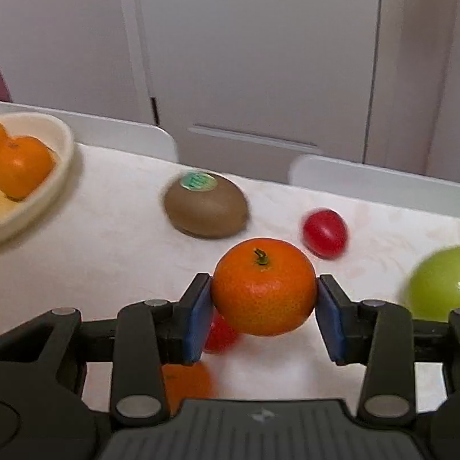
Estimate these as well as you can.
To correct an aim that landed on the red cherry tomato at (326, 235) when the brown kiwi was the target, which way in the image should it move, left or right?
[A] right
[B] left
[B]
Is the red cherry tomato at (326, 235) closer to the image's right edge than to its left edge?
[A] yes
[B] no
[A]
